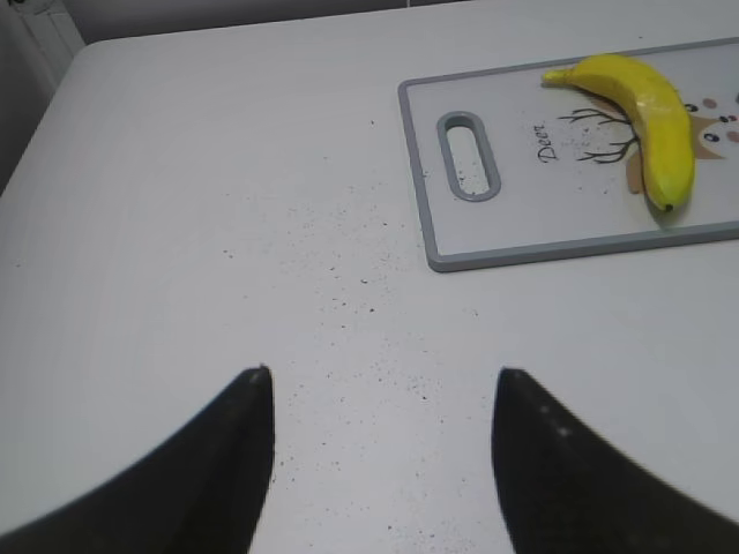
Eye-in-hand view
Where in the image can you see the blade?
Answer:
I don't see the blade anywhere in the frame.
More than 100 cm between the camera and the point at column 442, row 69? (Y/N)
Answer:
N
How far from the point at column 66, row 434 is the point at column 718, row 132?
Answer:
52.7 cm
Locate the cutting board and estimate the distance from the camera (centimeters).
Answer:
column 508, row 237, 41.5 cm
